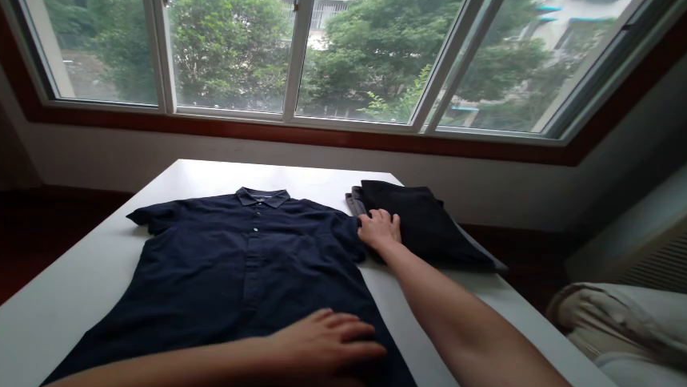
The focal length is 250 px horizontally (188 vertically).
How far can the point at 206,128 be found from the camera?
1461mm

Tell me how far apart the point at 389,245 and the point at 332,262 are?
124 millimetres

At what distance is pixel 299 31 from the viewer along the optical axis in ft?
3.341

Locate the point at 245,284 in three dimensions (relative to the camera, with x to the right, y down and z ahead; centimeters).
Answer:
(-17.8, 22.4, 45.9)

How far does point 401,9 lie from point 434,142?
27.603 ft

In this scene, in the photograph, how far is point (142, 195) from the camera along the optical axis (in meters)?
0.638

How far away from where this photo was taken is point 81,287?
1.151ft

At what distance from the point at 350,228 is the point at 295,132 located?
4.088 feet

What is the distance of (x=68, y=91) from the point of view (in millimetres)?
1111

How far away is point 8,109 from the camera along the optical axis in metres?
0.937

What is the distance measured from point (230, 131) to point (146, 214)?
121.4 centimetres

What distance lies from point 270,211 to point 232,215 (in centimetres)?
10.9

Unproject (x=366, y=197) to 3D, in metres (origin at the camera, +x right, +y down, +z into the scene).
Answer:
(0.060, 0.013, 0.781)

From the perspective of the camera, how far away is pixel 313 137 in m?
1.781

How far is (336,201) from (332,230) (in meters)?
0.176

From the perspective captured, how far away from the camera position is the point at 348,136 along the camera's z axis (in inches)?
74.95

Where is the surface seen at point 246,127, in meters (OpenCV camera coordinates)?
(-0.618, -0.574, 1.510)

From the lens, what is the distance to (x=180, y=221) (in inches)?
22.14
